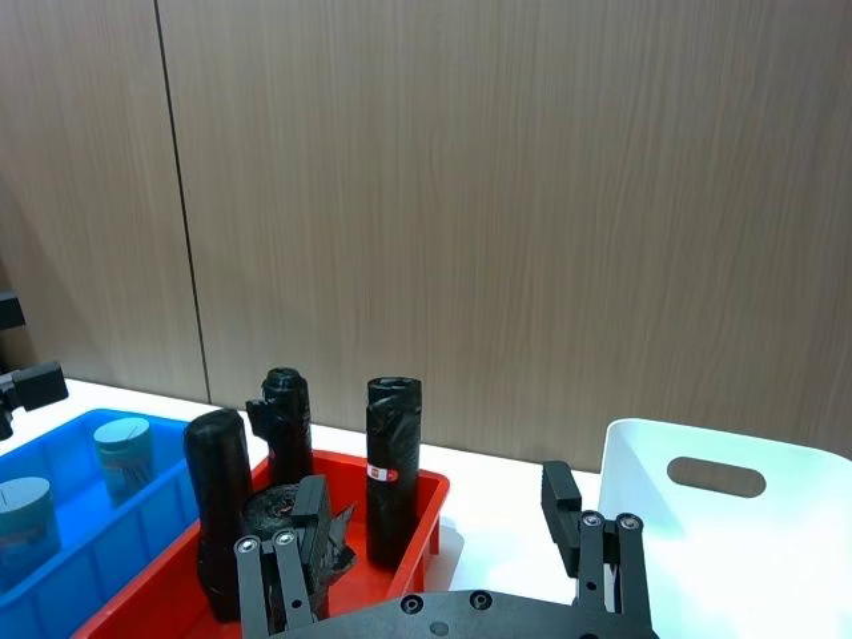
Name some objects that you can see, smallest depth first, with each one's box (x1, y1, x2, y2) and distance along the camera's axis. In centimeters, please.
- black plastic bag roll: [184, 409, 252, 622]; 35.7 cm
- red plastic bin: [75, 451, 449, 639]; 36.6 cm
- blue plastic bin: [0, 410, 197, 639]; 40.3 cm
- black plastic bag roll: [366, 377, 422, 568]; 41.8 cm
- black plastic bag roll: [246, 367, 313, 485]; 44.6 cm
- white plastic bin: [599, 419, 852, 639]; 44.9 cm
- blue lidded jar: [93, 418, 153, 506]; 49.5 cm

